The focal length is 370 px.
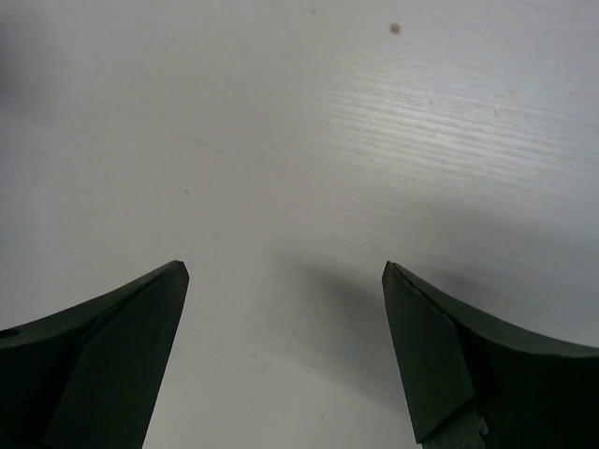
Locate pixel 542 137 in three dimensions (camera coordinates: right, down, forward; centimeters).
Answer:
(12.7, -4.8, 19.0)

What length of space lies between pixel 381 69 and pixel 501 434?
0.665ft

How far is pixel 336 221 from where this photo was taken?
0.242 metres

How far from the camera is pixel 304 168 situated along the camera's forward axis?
0.810 ft

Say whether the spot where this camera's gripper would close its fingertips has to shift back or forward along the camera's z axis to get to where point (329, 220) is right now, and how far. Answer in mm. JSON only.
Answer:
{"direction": "forward", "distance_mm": 94}

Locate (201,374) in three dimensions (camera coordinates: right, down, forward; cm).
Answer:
(-8.3, 12.2, 30.7)

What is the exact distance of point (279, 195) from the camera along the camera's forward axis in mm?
257

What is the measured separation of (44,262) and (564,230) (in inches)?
17.67

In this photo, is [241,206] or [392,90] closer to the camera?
[392,90]

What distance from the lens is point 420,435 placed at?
0.106 m

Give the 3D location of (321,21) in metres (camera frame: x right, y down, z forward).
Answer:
(0.014, -0.133, 0.230)

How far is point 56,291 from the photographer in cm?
37.6

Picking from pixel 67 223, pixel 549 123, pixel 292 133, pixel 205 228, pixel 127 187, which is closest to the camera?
pixel 549 123

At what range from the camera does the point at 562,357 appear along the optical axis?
50 millimetres

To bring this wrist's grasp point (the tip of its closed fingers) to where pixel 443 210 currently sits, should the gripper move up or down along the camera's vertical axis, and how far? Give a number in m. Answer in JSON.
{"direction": "up", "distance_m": 0.028}

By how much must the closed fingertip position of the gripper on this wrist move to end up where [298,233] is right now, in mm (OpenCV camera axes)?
(5, -14, 105)

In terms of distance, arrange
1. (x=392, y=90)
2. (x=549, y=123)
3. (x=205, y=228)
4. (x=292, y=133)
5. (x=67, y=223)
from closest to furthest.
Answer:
(x=549, y=123) < (x=392, y=90) < (x=292, y=133) < (x=205, y=228) < (x=67, y=223)

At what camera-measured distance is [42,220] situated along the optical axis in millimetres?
372

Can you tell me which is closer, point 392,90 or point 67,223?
point 392,90

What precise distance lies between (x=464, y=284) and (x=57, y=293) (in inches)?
15.15

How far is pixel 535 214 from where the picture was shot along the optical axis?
19.5cm

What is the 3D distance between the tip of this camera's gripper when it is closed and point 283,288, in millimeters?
118

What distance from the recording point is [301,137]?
245 mm

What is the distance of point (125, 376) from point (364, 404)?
0.193m

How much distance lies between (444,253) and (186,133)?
0.206 m

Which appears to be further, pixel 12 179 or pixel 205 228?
pixel 12 179

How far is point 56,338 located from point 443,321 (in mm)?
85
